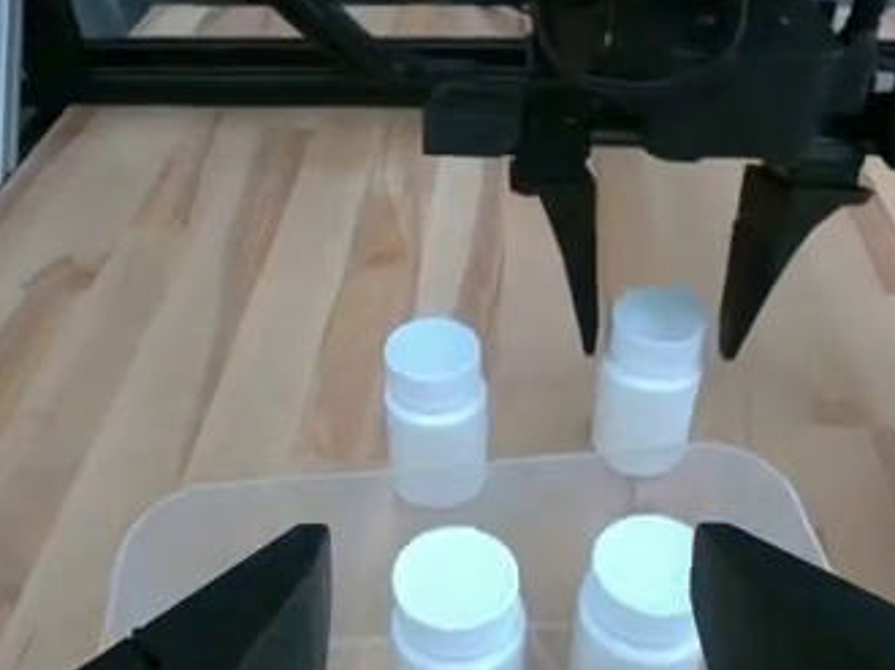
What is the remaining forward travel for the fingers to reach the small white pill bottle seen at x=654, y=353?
222mm
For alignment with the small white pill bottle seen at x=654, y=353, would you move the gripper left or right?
right
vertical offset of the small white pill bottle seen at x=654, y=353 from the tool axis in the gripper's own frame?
down: 37mm
